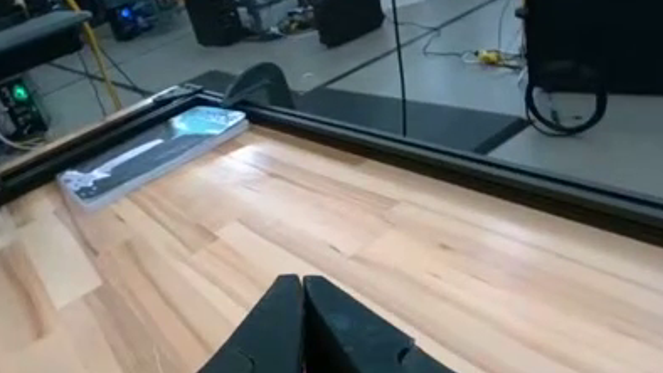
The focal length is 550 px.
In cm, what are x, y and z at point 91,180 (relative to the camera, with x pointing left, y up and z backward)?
(28.5, 0.7, -61.4)

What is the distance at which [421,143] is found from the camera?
48.6cm

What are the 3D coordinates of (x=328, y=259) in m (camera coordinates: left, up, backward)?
(0.003, -0.052, -0.390)

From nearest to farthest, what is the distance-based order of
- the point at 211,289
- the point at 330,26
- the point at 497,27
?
the point at 211,289 < the point at 497,27 < the point at 330,26

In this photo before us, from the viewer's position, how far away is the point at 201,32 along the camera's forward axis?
485.8 cm

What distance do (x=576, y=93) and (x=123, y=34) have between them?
13.841 ft

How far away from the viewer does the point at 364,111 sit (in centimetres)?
299.9

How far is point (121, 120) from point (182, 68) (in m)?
3.857

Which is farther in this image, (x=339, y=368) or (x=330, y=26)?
(x=330, y=26)

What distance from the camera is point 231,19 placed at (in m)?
4.786

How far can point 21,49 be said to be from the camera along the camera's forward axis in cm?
94.9

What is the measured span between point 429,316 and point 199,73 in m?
4.121

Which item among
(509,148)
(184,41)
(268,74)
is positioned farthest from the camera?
(184,41)

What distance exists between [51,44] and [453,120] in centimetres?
201.2

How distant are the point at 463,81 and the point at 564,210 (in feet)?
9.366

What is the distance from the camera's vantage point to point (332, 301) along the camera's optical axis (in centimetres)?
9.1

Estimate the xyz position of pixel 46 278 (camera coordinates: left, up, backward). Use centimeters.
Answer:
(25.7, -8.3, -45.7)

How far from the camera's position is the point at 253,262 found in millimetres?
408

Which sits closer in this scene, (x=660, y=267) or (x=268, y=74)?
(x=660, y=267)

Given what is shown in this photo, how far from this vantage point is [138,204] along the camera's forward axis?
21.61 inches

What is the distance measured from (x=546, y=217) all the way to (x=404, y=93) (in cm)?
277.8

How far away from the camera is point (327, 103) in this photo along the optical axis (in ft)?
10.673

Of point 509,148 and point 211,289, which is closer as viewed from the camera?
point 211,289
